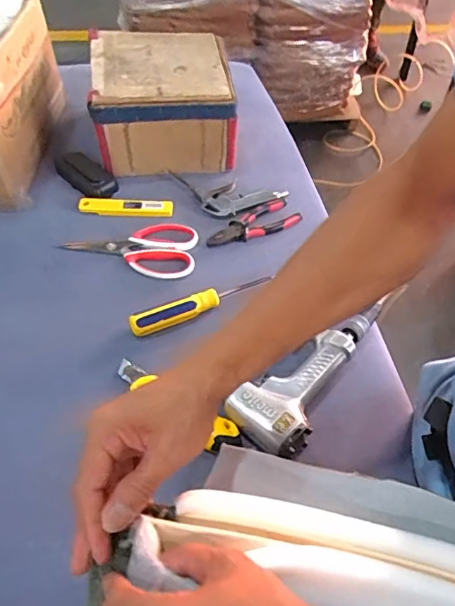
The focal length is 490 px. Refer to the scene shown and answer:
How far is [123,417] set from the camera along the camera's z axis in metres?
0.337

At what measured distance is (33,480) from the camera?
20.87 inches

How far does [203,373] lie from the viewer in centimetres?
35.1

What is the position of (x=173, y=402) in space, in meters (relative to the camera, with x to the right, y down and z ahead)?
(-0.036, 0.068, 0.341)

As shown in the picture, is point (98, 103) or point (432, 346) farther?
point (432, 346)

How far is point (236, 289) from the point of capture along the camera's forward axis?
2.168 ft

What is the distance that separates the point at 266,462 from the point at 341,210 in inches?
8.29

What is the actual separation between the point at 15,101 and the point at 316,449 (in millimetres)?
618

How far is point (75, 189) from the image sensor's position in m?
0.782

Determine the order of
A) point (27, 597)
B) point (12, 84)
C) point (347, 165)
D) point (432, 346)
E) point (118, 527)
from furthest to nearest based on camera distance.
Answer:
point (347, 165), point (432, 346), point (12, 84), point (27, 597), point (118, 527)

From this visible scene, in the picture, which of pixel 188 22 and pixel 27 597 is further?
pixel 188 22

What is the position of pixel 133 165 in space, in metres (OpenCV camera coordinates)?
(-0.146, -0.219, 0.801)

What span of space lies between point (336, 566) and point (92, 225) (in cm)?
58.7

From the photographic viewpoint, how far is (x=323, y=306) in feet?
1.224

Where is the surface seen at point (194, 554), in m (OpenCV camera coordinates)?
(-0.020, 0.158, 0.311)

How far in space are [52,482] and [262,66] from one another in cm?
173.0

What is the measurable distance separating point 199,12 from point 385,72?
3.661 feet

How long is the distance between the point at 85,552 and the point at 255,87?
0.907m

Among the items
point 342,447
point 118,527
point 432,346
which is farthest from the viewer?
point 432,346

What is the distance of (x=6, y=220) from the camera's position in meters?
0.735

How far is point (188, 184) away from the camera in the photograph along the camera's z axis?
804 mm

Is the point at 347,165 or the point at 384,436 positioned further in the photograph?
the point at 347,165

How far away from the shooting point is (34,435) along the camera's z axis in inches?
21.92
